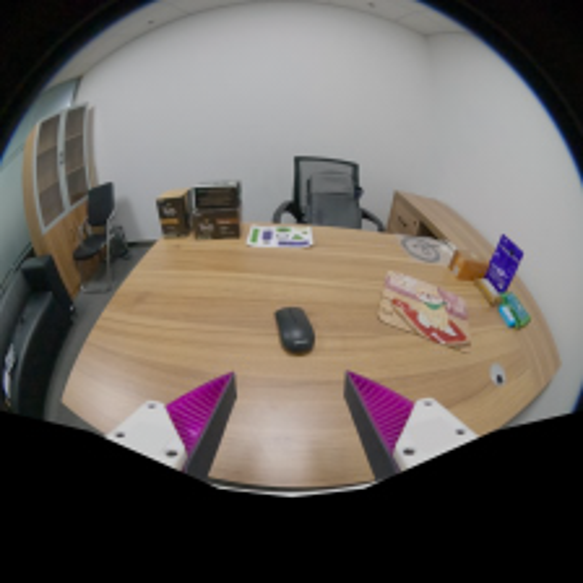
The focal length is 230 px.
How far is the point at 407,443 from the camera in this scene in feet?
0.22

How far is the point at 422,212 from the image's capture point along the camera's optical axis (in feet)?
3.47

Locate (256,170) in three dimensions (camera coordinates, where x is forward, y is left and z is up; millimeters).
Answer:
(1606, 279, 945)

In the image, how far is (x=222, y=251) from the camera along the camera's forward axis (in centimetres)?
62.5

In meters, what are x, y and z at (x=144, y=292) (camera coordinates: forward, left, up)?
(0.477, 0.363, -0.006)

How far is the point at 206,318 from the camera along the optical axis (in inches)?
17.19

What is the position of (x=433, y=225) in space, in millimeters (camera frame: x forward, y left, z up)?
(945, -707, 327)

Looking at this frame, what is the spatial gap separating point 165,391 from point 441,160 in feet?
6.96

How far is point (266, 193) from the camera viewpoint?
174.1 centimetres

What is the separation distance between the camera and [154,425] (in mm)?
74

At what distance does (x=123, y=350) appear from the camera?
0.35 metres

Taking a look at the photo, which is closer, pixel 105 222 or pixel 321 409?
pixel 321 409

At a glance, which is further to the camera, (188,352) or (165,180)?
(165,180)

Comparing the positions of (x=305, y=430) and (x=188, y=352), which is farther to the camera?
(x=188, y=352)

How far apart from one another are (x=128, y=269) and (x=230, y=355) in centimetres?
192.6

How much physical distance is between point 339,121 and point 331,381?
68.62 inches

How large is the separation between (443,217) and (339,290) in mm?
1032

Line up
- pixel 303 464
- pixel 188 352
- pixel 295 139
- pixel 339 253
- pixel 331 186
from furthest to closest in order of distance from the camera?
pixel 295 139
pixel 331 186
pixel 339 253
pixel 188 352
pixel 303 464

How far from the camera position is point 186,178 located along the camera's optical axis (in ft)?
5.26

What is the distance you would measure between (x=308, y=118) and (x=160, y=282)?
5.118ft

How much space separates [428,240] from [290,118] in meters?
1.33

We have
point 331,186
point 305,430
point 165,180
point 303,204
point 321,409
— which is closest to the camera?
point 305,430

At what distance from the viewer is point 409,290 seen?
53.6 centimetres
